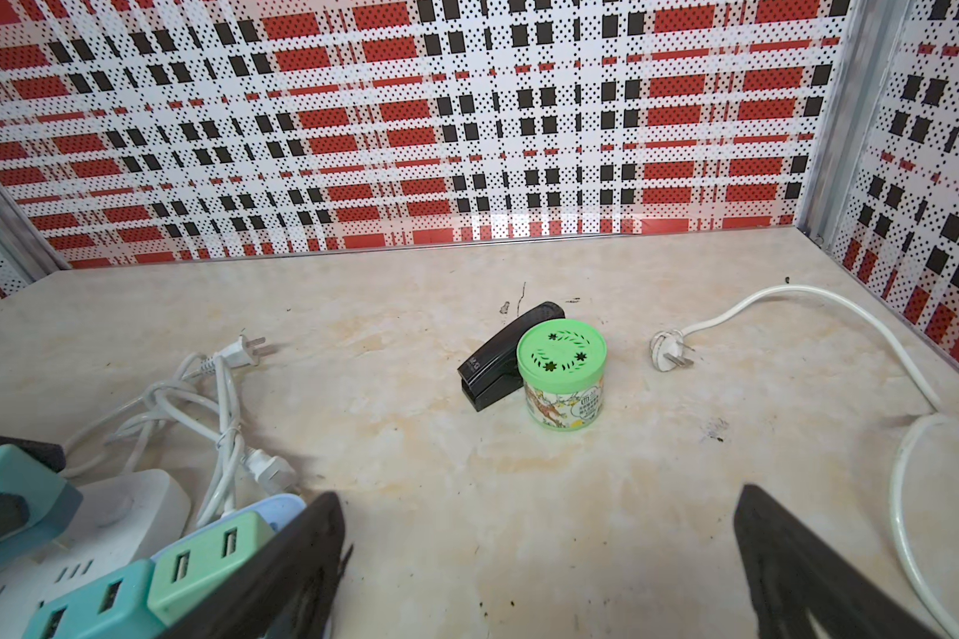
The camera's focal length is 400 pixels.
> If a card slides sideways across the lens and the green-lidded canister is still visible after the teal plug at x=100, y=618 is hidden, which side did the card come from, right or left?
left
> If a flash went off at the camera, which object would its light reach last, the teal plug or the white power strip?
the white power strip
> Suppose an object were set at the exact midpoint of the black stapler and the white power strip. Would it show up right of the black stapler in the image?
no
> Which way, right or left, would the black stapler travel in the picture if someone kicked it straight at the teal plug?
left
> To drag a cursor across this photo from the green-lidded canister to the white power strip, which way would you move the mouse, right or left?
left
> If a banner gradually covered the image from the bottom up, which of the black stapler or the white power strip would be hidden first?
the white power strip
